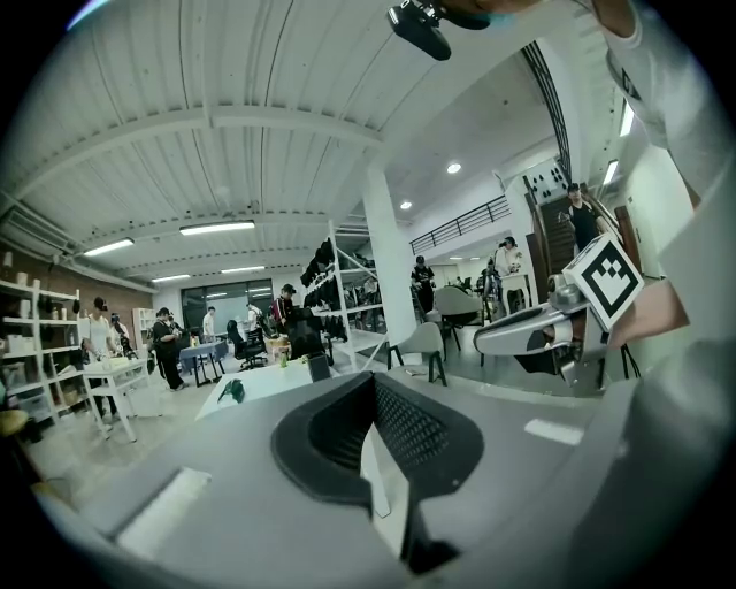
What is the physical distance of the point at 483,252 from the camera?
7.43 metres

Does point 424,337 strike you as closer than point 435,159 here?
Yes

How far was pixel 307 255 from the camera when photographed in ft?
15.56

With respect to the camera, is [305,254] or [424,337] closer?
[424,337]

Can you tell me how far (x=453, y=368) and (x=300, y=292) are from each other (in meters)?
4.57

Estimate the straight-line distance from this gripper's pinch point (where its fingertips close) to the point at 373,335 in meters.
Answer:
2.20

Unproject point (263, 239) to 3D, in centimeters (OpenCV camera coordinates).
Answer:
(-238.5, -114.8, 348.3)

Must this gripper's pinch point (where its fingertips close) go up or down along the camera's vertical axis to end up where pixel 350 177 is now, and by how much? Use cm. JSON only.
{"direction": "up", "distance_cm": 165.8}

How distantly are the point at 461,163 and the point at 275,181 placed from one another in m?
5.80

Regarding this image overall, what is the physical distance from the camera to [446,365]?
1.61 meters

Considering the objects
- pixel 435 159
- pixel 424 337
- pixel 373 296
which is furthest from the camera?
pixel 435 159

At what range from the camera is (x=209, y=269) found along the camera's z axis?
3659mm

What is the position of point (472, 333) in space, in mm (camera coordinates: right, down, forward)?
(1592, 662, 2431)

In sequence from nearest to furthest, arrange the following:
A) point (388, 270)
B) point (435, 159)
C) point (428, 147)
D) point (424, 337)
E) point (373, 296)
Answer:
point (424, 337) < point (388, 270) < point (373, 296) < point (428, 147) < point (435, 159)

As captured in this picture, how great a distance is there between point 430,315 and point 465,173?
588.6cm

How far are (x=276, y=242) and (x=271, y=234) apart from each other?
44.5 centimetres

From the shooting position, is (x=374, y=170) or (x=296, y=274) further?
(x=296, y=274)

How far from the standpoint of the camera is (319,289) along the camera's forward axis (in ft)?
6.89

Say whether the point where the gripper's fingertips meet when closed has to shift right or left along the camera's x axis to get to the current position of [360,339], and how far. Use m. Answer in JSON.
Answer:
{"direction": "left", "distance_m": 0.120}

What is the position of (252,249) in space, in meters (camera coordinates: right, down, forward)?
(-2.881, -1.023, 3.736)

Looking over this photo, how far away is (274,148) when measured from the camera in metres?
1.44

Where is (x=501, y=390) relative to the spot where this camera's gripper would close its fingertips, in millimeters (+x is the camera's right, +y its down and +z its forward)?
(898, 633, 810)

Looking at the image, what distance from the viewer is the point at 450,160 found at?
441.0 cm

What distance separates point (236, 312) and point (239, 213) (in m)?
3.07

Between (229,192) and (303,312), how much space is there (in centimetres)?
178.8

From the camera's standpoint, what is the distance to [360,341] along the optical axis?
201.4cm

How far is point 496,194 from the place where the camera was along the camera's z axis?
5260 millimetres
